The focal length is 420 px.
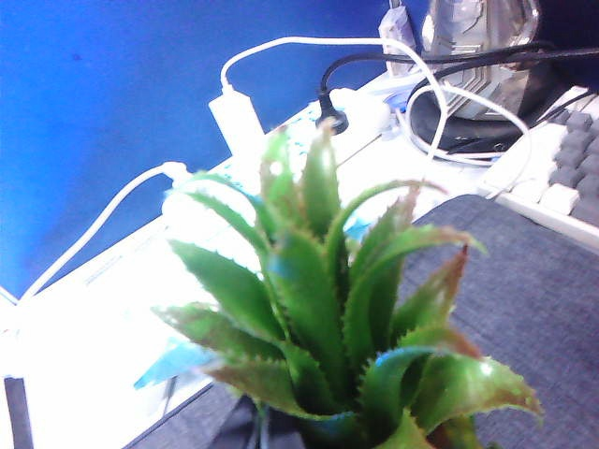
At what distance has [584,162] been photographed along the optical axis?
0.326 meters

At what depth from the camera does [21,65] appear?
376mm

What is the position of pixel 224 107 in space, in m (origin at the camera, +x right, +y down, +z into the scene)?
(-0.084, -0.121, 0.445)

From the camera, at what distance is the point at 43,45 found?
379 millimetres

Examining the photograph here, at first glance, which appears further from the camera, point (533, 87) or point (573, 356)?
point (533, 87)

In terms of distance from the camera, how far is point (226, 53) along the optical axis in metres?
0.477

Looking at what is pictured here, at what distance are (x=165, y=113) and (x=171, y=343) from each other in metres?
0.263

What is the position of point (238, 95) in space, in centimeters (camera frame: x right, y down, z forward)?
(-7.0, -13.4, 45.0)

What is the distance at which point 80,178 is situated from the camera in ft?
1.467

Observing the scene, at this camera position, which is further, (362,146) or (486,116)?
(362,146)

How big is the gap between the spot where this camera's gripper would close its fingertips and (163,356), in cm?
23.9

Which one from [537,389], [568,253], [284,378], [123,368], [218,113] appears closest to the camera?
[284,378]

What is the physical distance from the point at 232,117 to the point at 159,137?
0.307 feet

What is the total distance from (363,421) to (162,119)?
0.442 meters

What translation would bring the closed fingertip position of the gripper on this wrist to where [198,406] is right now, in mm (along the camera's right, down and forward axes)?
(-63, 88, 195)

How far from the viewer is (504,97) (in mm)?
386

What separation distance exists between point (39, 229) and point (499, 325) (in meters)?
0.440

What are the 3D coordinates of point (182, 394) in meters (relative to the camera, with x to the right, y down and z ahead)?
(-0.095, 0.132, 0.331)

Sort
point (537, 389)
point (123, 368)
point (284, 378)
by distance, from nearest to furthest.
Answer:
point (284, 378) → point (537, 389) → point (123, 368)

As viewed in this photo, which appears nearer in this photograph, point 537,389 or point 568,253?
point 537,389

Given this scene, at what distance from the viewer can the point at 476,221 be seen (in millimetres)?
338

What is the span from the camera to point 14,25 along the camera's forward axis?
360 millimetres

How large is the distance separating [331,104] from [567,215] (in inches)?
10.06

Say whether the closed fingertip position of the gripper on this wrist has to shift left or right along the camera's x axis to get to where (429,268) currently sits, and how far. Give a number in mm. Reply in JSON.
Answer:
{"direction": "right", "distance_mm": 102}

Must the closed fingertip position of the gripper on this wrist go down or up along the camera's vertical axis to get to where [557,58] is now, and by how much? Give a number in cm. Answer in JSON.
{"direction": "up", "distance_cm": 16.1}

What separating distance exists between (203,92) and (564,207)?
373mm

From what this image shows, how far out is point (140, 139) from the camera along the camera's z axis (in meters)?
0.466
